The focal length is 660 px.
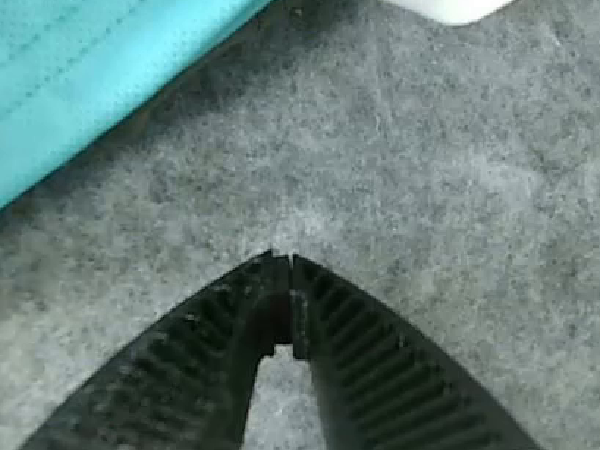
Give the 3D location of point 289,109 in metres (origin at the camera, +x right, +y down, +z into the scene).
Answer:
(-0.002, -0.025, 0.141)

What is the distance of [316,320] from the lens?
113 millimetres

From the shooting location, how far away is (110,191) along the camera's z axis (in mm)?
143

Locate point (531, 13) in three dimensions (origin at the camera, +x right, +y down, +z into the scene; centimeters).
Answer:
(5.0, -4.5, 13.9)

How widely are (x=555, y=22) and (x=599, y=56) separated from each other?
0.039ft

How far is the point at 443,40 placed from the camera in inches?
5.50

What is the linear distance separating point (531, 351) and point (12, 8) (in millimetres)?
117

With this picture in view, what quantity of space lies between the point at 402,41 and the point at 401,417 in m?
0.082

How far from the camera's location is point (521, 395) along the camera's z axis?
138mm

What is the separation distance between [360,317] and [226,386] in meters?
0.027

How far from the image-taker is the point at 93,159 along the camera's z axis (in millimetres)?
144

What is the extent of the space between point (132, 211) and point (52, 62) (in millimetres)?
39

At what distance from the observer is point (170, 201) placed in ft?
0.468

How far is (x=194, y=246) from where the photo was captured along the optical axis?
142mm

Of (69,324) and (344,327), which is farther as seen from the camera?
(69,324)

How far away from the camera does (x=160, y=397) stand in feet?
0.299

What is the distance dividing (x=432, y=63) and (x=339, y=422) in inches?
3.18

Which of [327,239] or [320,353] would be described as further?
[327,239]

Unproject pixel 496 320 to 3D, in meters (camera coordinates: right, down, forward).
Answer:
(0.041, 0.020, 0.139)

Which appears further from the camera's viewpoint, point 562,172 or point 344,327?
point 562,172

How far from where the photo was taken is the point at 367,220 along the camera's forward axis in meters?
0.140
